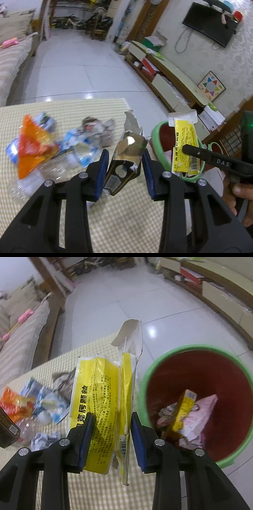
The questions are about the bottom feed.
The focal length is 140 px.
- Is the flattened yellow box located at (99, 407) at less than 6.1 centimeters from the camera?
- No
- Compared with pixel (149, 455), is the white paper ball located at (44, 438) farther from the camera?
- Yes
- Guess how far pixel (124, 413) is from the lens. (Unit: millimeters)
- Approximately 108 millimeters
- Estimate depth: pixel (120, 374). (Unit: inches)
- Approximately 4.8 inches
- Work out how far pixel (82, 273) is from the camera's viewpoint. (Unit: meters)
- Approximately 2.931 meters
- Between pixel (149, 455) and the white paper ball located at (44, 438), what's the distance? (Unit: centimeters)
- Approximately 23.3 centimeters
